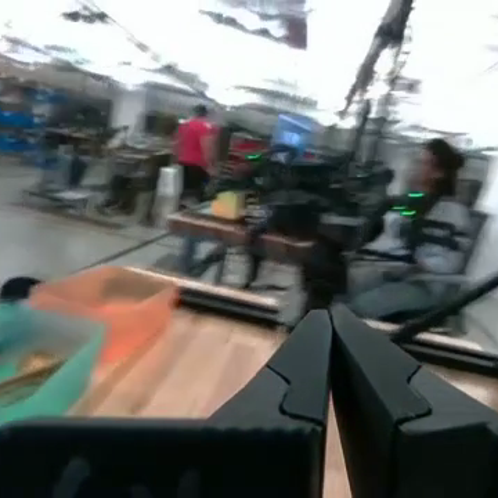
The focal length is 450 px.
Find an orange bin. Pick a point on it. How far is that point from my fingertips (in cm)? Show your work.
Where the fingertips would meet: pixel (333, 331), depth ≈ 11.0 cm
Orange bin: pixel (109, 295), depth ≈ 70.8 cm
Forward = object depth − fingertip depth = 70.8 − 11.0 = 59.8 cm
Right of the fingertips ≈ -29.8 cm
Down from the fingertips ≈ 4.8 cm
Straight-line distance = √(forward² + right² + down²) = √(59.8² + (-29.8)² + 4.8²) = 67.0 cm
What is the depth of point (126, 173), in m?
5.210
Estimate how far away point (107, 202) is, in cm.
531.1
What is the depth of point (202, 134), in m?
4.553
